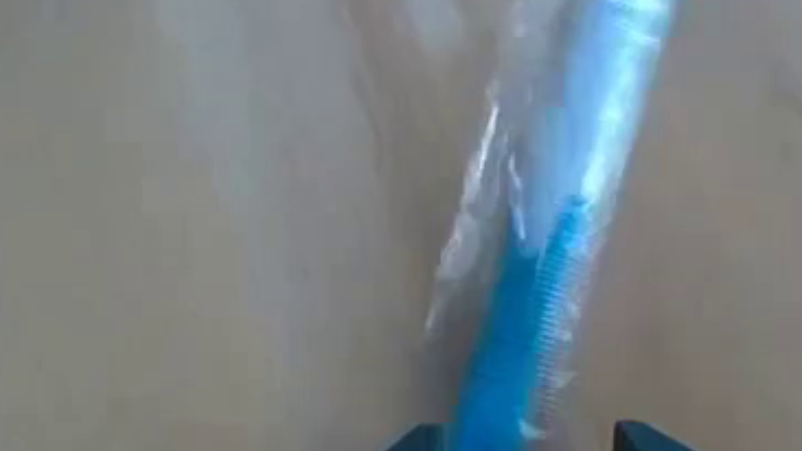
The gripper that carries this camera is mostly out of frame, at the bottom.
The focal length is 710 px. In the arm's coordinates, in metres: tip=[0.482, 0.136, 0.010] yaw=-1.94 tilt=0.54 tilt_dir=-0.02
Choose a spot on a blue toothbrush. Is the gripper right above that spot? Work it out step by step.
Blue toothbrush: at (524, 349)
Where the gripper would land: (546, 444)
Gap right in the picture ~ -0.003 m
Gap up in the picture ~ 0.015 m
Picture right, in the arm's axes = (cos(yaw), sin(yaw)) = (cos(-1.94), sin(-1.94)) = (-0.361, -0.933)
Picture up, in the arm's axes = (-sin(yaw), cos(yaw)) = (0.933, -0.361)
Move = gap right * picture right + gap up * picture up = -0.003 * (-0.361, -0.933) + 0.015 * (0.933, -0.361) = (0.015, -0.003) m
Target = tip + move = (0.482, 0.136) + (0.015, -0.003) = (0.497, 0.133) m
Distance to move = sqrt(0.015**2 + (-0.003)**2) = 0.015 m
Lined up (within 0.02 m)? 0.015 < 0.02, so yes
